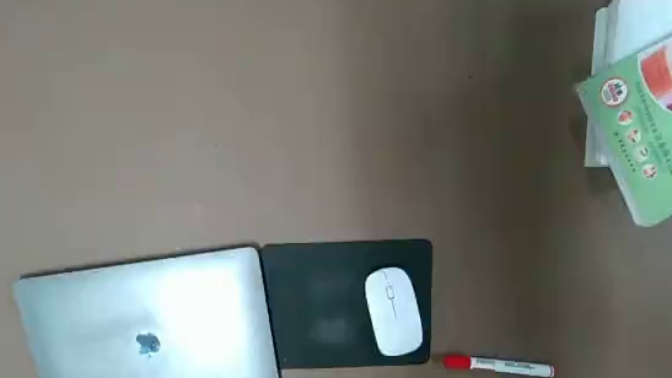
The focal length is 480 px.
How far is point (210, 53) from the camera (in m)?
0.537
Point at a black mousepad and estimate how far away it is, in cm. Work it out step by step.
Position in the image: (322, 327)
Edges: (269, 307), (429, 301)
Apparent size = sqrt((429 - 269)^2 + (307 - 301)^2) = 160 px
Real size: about 19.9 cm
Distance = focal length * real size / apparent size = 480 * 19.9 / 160 = 59.7 cm
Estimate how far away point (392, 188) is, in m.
0.566
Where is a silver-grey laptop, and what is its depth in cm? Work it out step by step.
Position in the image: (168, 334)
Edges: (33, 358), (270, 325)
Apparent size = sqrt((270 - 33)^2 + (358 - 325)^2) = 239 px
Real size: about 30.3 cm
Distance = focal length * real size / apparent size = 480 * 30.3 / 239 = 60.9 cm
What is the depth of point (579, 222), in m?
0.575
